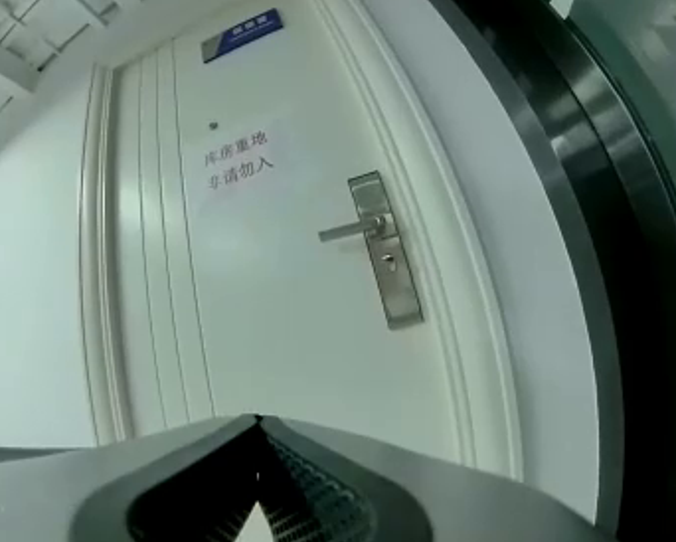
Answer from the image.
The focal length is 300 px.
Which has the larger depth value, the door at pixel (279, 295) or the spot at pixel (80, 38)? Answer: the spot at pixel (80, 38)
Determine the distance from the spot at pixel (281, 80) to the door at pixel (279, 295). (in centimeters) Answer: 61.0 centimeters
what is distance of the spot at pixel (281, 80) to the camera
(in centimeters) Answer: 75.5 centimeters
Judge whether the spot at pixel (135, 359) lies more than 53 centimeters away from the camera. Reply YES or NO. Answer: YES
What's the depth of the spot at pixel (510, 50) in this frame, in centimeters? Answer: 54.7 centimeters
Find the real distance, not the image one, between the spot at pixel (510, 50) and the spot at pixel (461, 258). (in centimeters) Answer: 47.8 centimeters
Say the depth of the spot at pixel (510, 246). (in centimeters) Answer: 57.4 centimeters
